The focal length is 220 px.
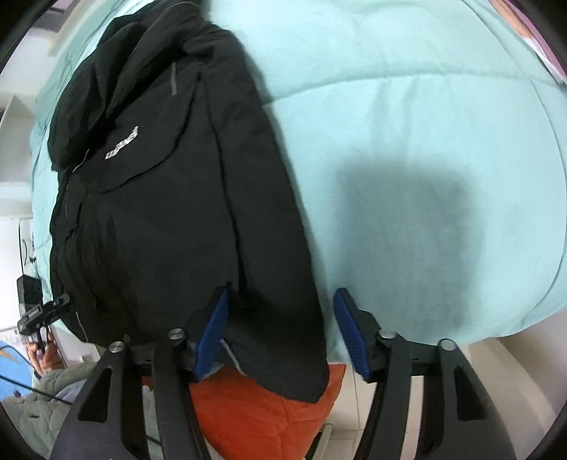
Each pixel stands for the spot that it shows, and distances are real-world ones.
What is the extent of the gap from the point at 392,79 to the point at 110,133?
345 mm

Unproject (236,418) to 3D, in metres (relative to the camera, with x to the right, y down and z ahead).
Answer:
(-0.052, 0.201, 0.180)

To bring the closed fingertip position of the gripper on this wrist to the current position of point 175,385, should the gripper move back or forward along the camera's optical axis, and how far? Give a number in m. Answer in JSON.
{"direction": "back", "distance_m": 0.078}

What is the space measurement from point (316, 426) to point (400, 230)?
0.286m

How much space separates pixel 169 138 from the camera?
162mm

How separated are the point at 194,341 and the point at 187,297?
8.9cm

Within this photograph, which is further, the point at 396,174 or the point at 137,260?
the point at 137,260

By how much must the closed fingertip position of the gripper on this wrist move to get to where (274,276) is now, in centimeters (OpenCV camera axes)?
(-0.6, -1.4, 0.2)

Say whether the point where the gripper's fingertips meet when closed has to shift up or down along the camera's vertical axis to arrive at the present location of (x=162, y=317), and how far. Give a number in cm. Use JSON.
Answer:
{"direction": "down", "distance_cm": 3.2}

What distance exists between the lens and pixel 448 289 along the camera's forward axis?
101 mm

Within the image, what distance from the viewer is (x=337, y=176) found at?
12.6cm

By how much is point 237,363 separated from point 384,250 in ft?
0.418

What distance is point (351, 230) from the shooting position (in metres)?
0.125

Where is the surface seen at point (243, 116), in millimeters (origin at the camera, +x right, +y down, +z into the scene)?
(-28, -86, 136)

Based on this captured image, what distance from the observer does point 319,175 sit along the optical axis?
0.429ft

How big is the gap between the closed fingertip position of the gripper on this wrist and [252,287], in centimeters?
2.2

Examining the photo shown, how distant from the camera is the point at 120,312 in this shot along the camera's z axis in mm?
183

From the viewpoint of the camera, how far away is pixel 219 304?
104 millimetres

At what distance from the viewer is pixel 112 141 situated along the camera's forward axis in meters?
0.209

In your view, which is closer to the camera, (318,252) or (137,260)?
(318,252)

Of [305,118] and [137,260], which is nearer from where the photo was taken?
[305,118]

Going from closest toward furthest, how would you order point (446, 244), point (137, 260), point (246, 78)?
point (446, 244)
point (246, 78)
point (137, 260)

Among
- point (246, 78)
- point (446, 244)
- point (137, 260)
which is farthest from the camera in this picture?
point (137, 260)

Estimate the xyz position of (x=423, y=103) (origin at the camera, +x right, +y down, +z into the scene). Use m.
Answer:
(0.091, -0.088, 0.101)

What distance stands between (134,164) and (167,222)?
92mm

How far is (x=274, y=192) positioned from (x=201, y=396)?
24.3 centimetres

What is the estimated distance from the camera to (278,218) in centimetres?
13.4
